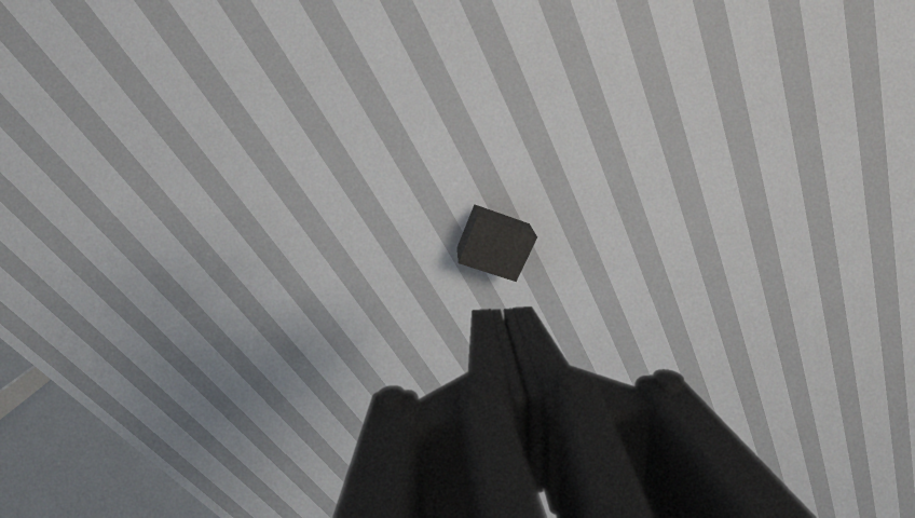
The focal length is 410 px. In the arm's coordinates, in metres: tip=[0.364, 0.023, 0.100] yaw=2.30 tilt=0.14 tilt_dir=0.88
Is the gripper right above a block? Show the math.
Block: at (495, 243)
Spot straight below the gripper: (469, 201)
Error right in the picture ≈ 0.012 m
Error up in the picture ≈ -0.017 m
Picture right, in the arm's axes = (cos(yaw), sin(yaw)) = (cos(2.30), sin(2.30)) = (-0.666, 0.746)
Picture up, in the arm's axes = (-sin(yaw), cos(yaw)) = (-0.746, -0.666)
Move = error right × picture right + error up × picture up = 0.012 × (-0.666, 0.746) + (-0.017) × (-0.746, -0.666) = (0.005, 0.020) m
Goal = tip + move = (0.364, 0.023) + (0.005, 0.020) = (0.369, 0.043) m
Length of the move = √(0.005² + 0.020²) = 0.021 m
Lined up (within 0.02 m)? 0.021 ≥ 0.02, so no
